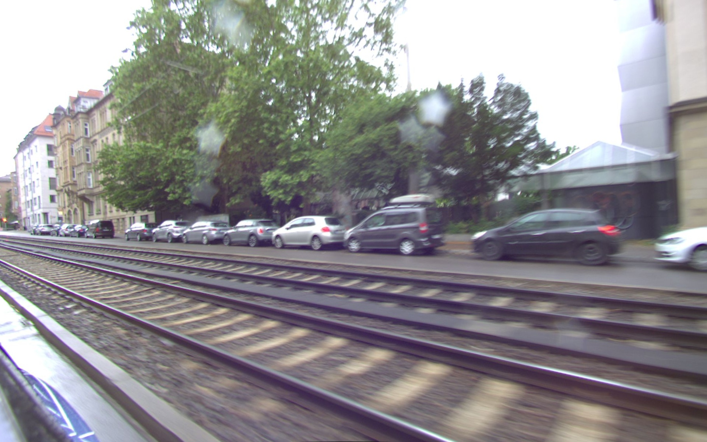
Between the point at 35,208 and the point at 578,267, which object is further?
the point at 35,208

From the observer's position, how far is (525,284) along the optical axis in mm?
6721

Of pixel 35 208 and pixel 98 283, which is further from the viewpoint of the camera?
pixel 35 208

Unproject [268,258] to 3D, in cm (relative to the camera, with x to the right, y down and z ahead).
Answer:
(-258, 122, 1196)

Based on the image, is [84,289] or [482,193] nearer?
[84,289]

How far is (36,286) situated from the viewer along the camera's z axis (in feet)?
28.9

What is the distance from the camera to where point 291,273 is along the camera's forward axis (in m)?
9.65

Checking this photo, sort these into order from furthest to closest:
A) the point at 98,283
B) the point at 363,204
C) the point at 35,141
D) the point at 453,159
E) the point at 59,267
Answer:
1. the point at 35,141
2. the point at 363,204
3. the point at 453,159
4. the point at 59,267
5. the point at 98,283

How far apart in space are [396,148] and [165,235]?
59.3 feet

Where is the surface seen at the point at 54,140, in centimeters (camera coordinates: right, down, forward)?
(-5223, -1376, 6538)

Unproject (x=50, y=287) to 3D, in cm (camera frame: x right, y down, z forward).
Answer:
(-672, 149, 831)

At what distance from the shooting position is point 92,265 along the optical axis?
1306 centimetres

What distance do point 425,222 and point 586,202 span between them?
25.3ft

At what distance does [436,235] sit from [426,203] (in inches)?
52.1

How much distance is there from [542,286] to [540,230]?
4.21 meters

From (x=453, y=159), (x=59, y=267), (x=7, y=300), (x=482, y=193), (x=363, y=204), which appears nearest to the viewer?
(x=7, y=300)

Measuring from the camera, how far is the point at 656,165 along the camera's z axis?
1338cm

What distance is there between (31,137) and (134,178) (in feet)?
207

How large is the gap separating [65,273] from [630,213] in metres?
20.3

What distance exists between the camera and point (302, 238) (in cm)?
1654

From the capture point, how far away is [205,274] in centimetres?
951

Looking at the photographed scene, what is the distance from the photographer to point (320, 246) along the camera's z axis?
622 inches

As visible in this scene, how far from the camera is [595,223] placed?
9395 mm
